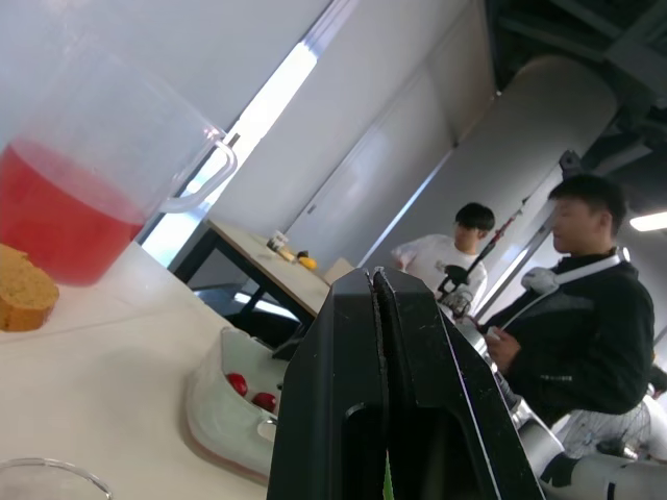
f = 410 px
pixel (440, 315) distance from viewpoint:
7.1cm.
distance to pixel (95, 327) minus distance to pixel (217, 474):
7.1cm.
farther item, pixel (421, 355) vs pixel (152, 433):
Pixel (152, 433).
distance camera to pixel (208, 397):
37.7cm.
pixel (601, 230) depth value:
103.6cm.
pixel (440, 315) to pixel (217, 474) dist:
38.1cm.
